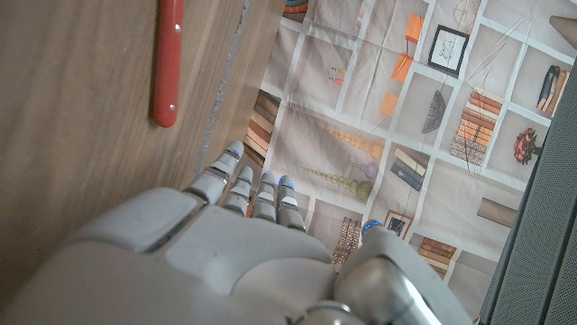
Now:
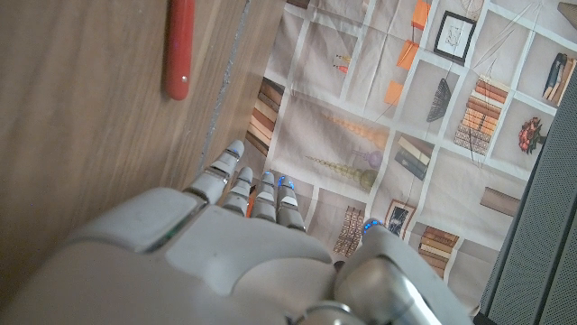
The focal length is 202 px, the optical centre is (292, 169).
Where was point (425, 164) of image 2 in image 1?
[422, 175]
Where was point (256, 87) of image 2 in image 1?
[252, 99]
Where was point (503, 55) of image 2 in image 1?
[496, 67]
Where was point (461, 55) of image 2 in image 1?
[454, 68]
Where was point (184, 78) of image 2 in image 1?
[172, 106]
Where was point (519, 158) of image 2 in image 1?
[515, 169]
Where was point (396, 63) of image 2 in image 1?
[391, 76]
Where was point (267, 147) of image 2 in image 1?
[263, 158]
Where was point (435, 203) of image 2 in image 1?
[433, 214]
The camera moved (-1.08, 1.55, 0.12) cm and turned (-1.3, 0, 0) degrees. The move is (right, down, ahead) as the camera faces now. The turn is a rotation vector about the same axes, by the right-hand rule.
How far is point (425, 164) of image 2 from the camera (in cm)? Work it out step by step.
In image 1: (422, 175)
Lens distortion: small
With the camera's turn undone = (422, 175) rotated by (1.3, 0, 0) degrees = (422, 170)
Shift in y = 170 − 164 = 6 px, too small to triangulate
Depth by eye ≈ 56.9 cm
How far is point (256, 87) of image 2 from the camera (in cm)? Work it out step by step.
In image 1: (252, 99)
Lens distortion: small, but non-square pixels can throw off triangulation
Depth by eye ≈ 48.3 cm
